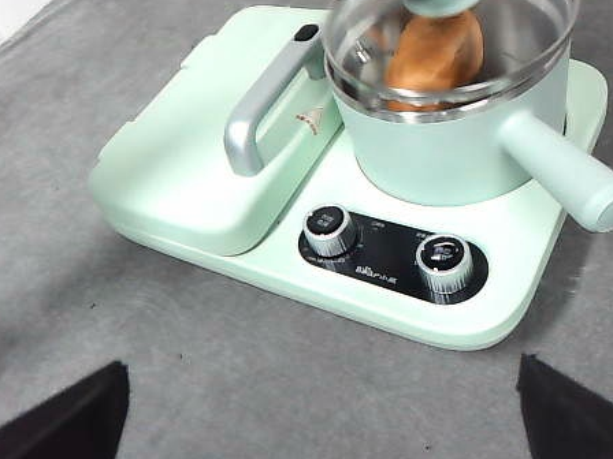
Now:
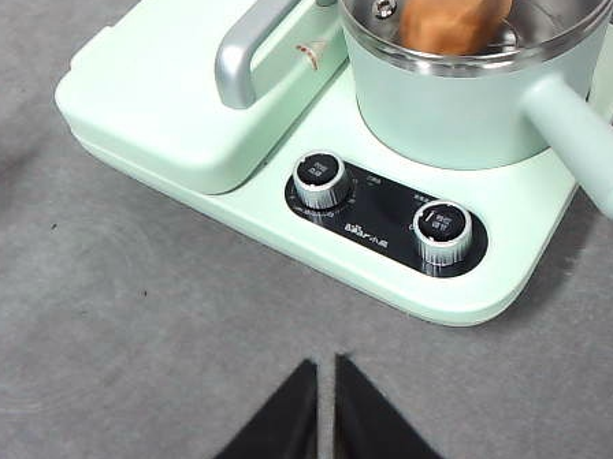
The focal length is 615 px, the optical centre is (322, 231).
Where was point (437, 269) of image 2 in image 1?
[444, 297]
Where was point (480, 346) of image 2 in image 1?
[498, 368]
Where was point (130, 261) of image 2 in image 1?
[165, 329]
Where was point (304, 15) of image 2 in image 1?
[299, 89]
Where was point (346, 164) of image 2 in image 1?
[351, 213]
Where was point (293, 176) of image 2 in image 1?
[304, 230]
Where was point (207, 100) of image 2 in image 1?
[221, 172]
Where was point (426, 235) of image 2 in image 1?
[430, 267]
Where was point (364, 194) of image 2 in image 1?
[371, 238]
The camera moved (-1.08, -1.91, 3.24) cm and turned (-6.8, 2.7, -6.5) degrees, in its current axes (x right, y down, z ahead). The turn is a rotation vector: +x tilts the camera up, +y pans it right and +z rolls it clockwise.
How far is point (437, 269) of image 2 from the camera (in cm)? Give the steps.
Same point in image 1: (444, 297)
Lens distortion: small
With the camera's turn undone = (444, 297) rotated by (6.8, -2.7, 6.5) degrees = (409, 235)
Parallax in y = 235 - 269 = -34 px
Pixels from centre = 235 - 231 = 4 px
Depth = (focal length × move down - pixels from centre × move ahead) / parallax = (615 × (-1.91) - 4 × 3.24) / (-34) = (-1174.65 - 12.96) / (-34) = -1187.61 / (-34) = 34.9 cm
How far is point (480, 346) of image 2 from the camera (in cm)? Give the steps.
Same point in image 1: (498, 368)
Lens distortion: small
With the camera's turn undone = (498, 368) rotated by (6.8, -2.7, 6.5) degrees = (452, 309)
Parallax in y = 309 - 346 = -37 px
Pixels from centre = 309 - 231 = 78 px
Depth = (focal length × move down - pixels from centre × move ahead) / parallax = (615 × (-1.91) - 78 × 3.24) / (-37) = (-1174.65 - 252.72) / (-37) = -1427.37 / (-37) = 38.6 cm
